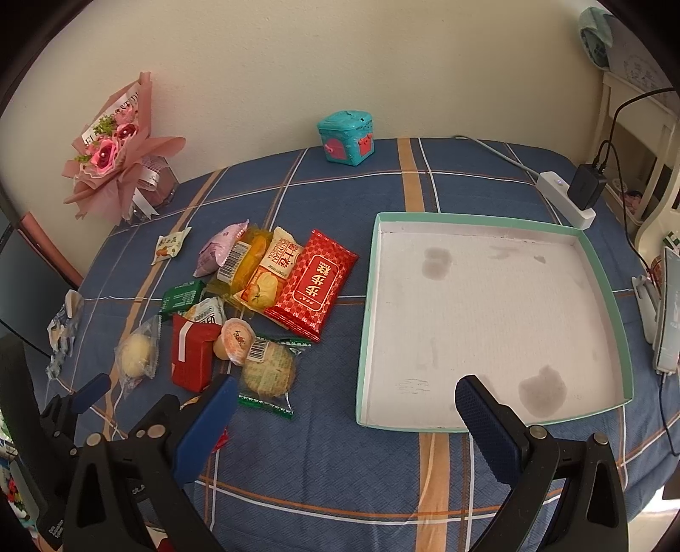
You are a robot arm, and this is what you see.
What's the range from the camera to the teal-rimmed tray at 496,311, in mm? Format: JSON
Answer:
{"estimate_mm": 235}
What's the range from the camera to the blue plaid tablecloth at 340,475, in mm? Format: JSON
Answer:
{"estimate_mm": 184}
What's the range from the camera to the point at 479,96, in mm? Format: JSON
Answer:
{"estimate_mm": 350}
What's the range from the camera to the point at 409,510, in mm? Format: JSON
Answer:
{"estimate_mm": 156}
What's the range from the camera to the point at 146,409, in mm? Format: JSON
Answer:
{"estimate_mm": 239}
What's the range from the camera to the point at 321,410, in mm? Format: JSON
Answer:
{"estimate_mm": 219}
